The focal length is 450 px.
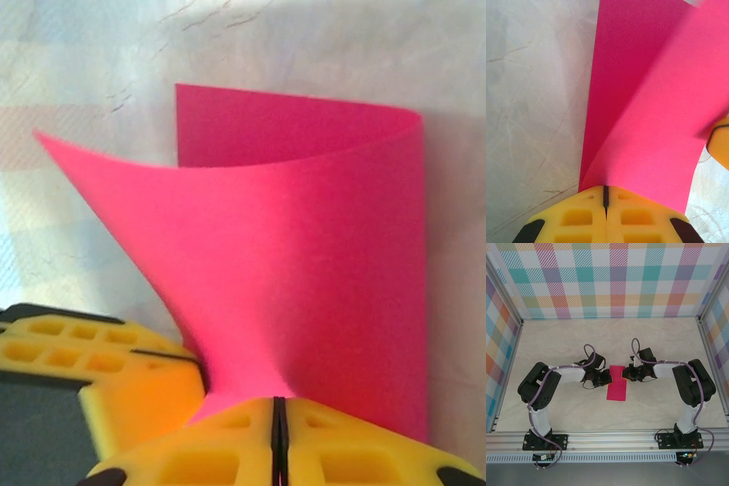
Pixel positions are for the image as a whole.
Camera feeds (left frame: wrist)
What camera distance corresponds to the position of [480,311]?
7.1cm

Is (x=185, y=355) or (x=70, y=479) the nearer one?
(x=70, y=479)

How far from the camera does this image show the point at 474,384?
74 millimetres

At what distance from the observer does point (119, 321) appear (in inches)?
6.37

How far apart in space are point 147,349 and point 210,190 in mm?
76

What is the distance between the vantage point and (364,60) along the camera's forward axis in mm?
78

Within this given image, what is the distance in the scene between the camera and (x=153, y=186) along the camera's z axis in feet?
0.337

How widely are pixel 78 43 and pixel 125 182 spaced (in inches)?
3.57

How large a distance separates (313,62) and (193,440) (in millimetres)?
72

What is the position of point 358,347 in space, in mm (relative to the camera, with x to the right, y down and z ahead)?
(22, 20, 84)

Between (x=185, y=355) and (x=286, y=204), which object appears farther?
(x=185, y=355)

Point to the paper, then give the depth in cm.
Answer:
[300,260], 8.3 cm

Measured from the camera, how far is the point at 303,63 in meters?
0.089

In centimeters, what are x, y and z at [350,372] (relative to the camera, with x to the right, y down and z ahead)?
(2.1, 2.6, 8.7)

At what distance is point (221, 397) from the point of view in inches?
5.41

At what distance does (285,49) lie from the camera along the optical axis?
9.2 centimetres

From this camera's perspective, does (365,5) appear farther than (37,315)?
No
